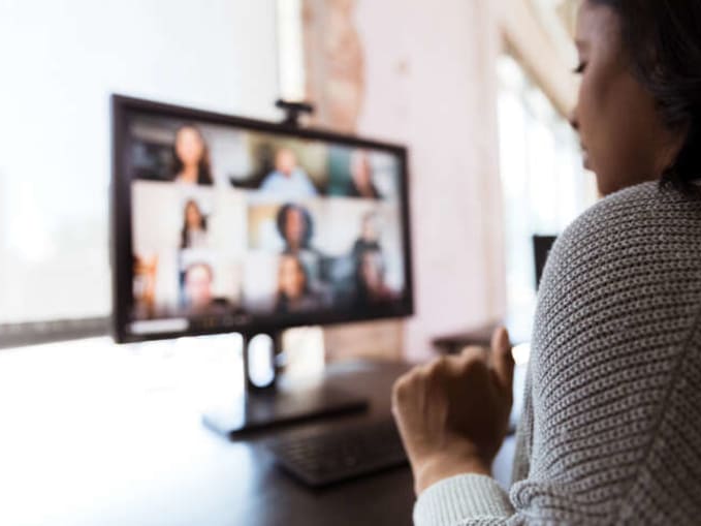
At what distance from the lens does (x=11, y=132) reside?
1021 mm

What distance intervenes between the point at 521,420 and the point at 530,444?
7 centimetres

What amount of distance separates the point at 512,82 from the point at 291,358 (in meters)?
2.26

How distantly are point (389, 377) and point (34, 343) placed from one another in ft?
2.34

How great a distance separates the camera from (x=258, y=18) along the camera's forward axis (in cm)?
146

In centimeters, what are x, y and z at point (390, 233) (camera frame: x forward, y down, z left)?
(108, -6, -8)

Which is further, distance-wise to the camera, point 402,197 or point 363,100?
point 363,100

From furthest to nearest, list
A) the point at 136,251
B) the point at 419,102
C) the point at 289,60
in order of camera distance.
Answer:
the point at 419,102 → the point at 289,60 → the point at 136,251

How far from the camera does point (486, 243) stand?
2.32 meters

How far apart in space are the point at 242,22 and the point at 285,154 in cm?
71

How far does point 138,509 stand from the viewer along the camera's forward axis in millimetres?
520

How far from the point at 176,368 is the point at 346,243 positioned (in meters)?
0.48

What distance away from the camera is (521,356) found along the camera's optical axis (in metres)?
1.43

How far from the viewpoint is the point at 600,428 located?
33 cm

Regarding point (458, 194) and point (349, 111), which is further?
point (458, 194)

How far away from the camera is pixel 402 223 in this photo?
43.3 inches

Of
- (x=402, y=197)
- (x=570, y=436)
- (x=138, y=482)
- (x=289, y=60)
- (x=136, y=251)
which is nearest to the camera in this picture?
(x=570, y=436)

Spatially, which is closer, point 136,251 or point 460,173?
point 136,251

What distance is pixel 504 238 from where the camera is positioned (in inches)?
98.3

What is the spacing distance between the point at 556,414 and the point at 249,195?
64cm

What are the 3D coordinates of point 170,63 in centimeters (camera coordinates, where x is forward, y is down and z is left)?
(127, -48, 44)

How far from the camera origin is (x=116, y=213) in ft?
2.42

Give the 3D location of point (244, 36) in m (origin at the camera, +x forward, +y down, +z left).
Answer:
(1.43, -0.61, 0.29)
